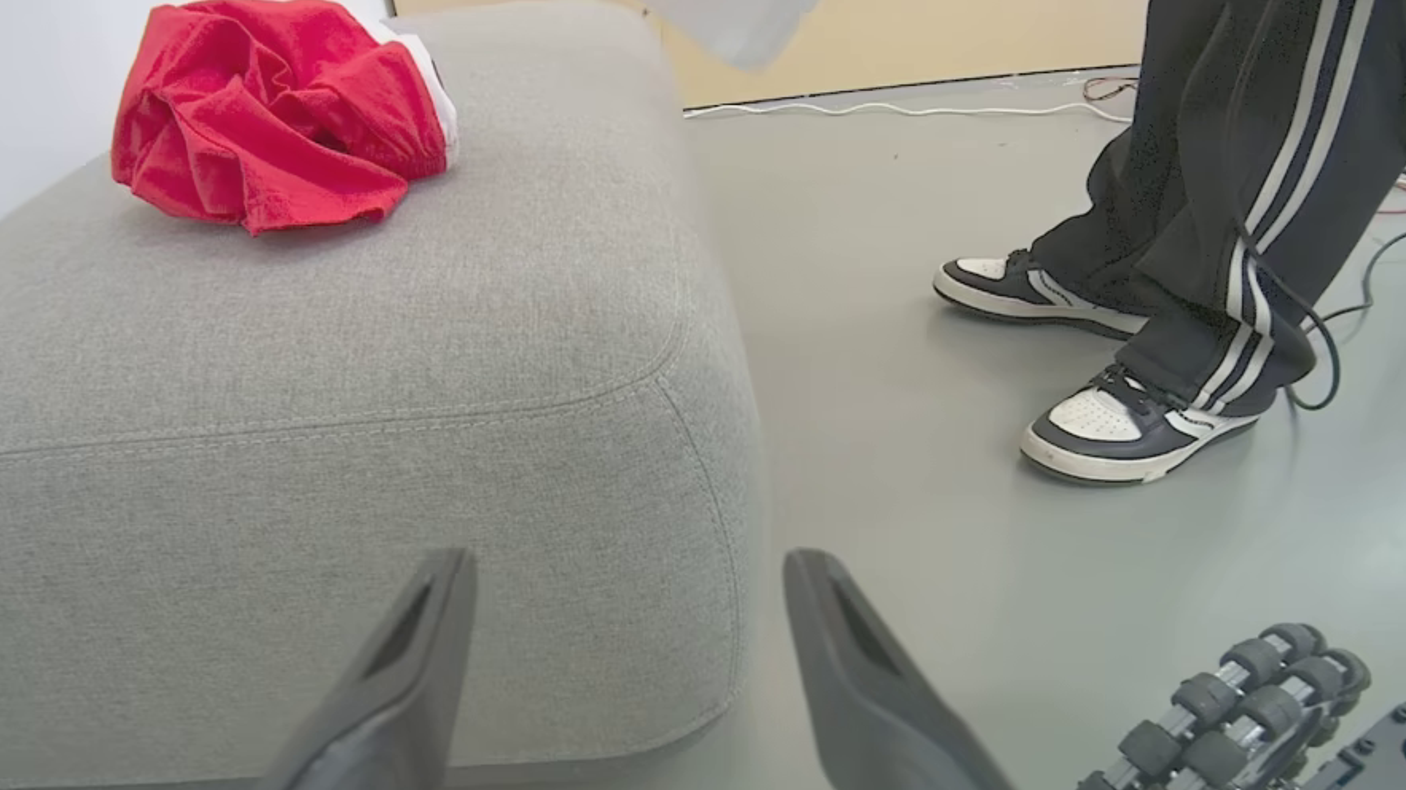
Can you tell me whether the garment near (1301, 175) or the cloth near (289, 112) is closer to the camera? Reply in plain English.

Comparing how far the garment near (1301, 175) and the cloth near (289, 112) are from the camera, the nearer is the cloth.

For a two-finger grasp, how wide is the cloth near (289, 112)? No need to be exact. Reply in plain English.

Width-wise, the cloth near (289, 112) comes in at 17 cm.

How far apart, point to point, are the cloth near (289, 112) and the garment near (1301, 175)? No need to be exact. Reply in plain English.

The segment joining the cloth near (289, 112) and the garment near (1301, 175) has a length of 70 cm.

